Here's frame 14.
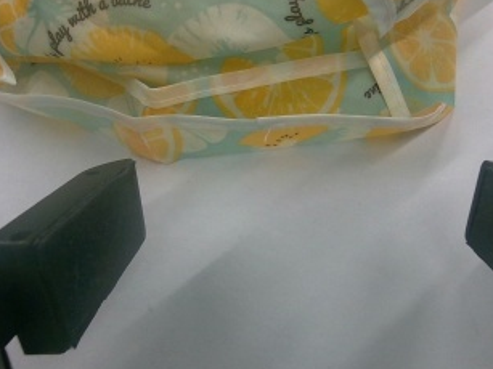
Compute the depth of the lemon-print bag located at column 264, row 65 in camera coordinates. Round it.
about 13 cm
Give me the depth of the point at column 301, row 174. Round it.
about 13 cm
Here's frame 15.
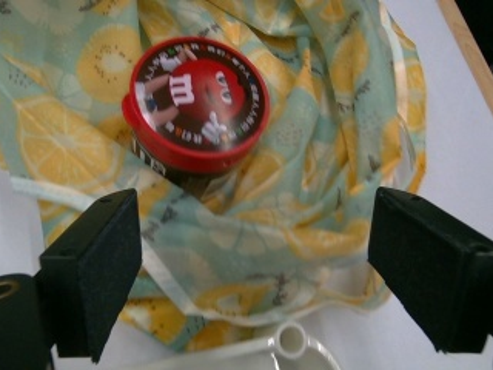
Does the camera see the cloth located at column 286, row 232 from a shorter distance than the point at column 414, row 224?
no
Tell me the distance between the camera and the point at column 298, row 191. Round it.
about 20 cm
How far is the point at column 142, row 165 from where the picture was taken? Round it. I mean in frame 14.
about 14 cm
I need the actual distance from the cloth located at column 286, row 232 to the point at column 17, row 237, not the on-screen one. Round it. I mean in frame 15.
about 14 cm
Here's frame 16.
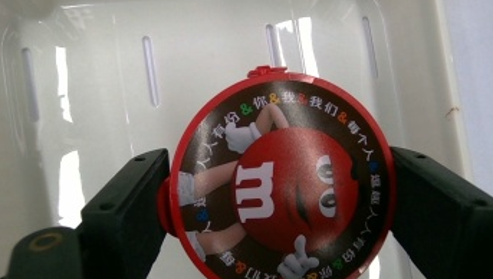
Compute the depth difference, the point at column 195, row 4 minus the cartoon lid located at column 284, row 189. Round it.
about 8 cm
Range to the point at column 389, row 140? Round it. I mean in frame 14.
about 14 cm
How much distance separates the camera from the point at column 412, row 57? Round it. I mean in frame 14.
about 14 cm
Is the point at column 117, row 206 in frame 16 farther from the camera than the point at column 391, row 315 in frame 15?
no
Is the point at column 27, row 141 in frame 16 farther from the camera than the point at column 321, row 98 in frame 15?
no
